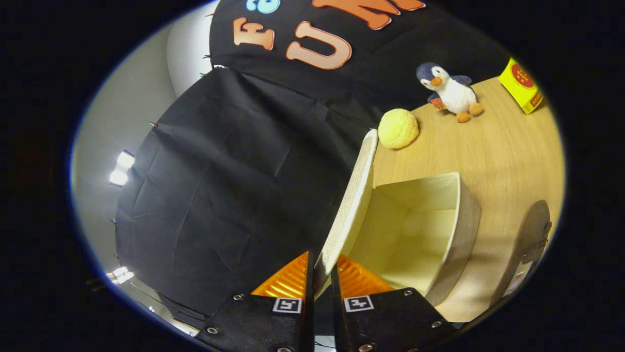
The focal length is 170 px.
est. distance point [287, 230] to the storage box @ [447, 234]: 75.8 cm
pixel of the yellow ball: [399, 128]
